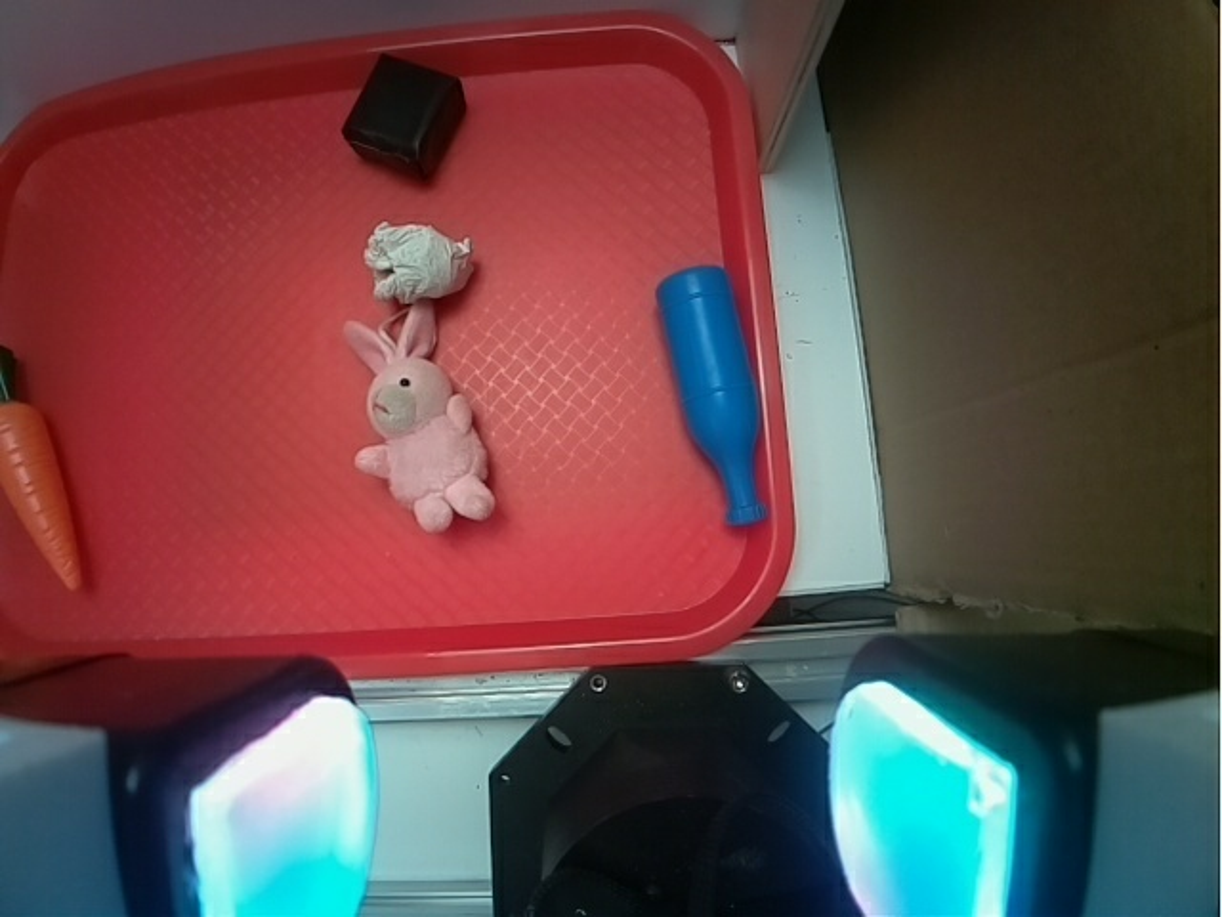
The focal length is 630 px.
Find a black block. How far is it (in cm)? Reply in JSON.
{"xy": [405, 117], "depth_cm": 28.0}
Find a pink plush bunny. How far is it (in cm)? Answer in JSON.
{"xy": [421, 428], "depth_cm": 25.4}
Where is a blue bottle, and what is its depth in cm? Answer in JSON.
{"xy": [713, 384], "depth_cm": 25.7}
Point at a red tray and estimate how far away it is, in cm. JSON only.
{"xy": [753, 554], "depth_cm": 27.0}
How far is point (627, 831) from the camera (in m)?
0.191
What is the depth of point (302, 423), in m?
0.288
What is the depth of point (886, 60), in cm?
23.1
